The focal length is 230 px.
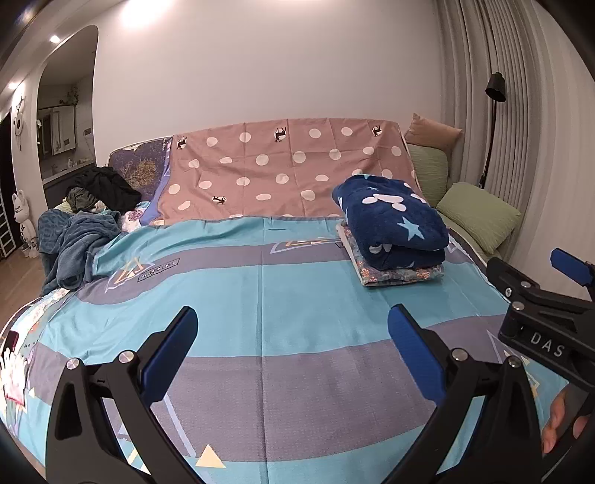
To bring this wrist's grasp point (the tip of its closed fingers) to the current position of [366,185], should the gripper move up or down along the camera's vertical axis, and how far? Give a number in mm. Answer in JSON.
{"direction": "up", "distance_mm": 180}

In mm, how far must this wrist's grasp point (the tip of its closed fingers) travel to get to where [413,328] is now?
69

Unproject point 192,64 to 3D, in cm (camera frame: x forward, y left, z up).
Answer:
(102.8, 65.2, 113.8)

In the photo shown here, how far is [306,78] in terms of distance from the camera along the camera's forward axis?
1148mm

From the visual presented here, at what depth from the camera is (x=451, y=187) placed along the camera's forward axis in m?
1.183

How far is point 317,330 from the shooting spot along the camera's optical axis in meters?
0.367

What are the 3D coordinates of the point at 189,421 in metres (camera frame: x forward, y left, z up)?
(0.208, 0.139, -0.237)

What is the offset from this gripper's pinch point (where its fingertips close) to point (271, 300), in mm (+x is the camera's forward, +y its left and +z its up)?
(306, 44, -79)

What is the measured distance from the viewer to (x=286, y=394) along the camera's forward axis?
26.1 cm

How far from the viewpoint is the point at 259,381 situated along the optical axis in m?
0.278

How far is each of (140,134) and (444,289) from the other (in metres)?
1.818

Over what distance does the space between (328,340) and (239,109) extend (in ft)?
4.457

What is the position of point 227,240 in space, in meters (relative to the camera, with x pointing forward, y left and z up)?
(0.793, 0.239, 0.007)

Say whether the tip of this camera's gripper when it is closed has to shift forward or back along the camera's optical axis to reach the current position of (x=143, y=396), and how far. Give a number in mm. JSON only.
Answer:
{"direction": "back", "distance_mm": 80}

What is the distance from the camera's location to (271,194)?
1.038 metres

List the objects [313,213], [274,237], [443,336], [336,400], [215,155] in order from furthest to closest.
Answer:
[215,155]
[313,213]
[274,237]
[443,336]
[336,400]

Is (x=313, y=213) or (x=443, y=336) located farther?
(x=313, y=213)

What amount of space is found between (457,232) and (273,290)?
1018 millimetres

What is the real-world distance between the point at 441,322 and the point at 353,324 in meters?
0.184

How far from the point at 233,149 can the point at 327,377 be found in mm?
1215

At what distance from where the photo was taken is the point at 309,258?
0.568 m

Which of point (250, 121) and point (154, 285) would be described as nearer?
point (154, 285)

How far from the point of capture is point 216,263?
559 millimetres

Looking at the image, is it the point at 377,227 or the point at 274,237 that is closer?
the point at 377,227

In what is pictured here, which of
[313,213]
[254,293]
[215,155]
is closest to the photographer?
[254,293]

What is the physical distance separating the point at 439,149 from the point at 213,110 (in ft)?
4.902

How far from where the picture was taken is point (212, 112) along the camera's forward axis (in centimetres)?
119.6
